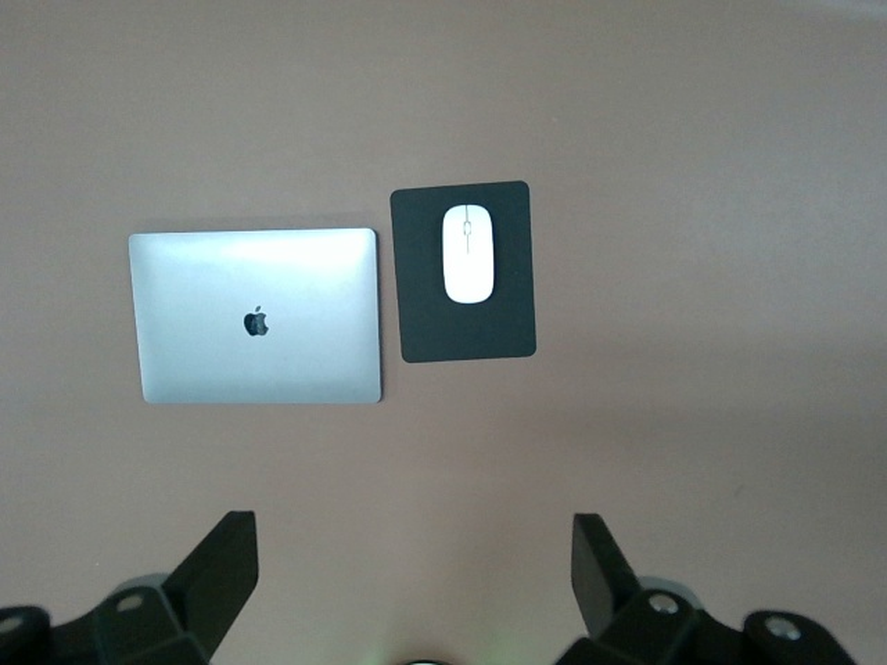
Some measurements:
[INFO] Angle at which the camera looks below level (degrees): 83
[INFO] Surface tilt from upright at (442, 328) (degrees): 89
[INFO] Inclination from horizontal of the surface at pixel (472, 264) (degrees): 5
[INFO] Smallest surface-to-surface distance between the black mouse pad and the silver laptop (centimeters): 2.1
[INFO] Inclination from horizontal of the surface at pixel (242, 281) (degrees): 1
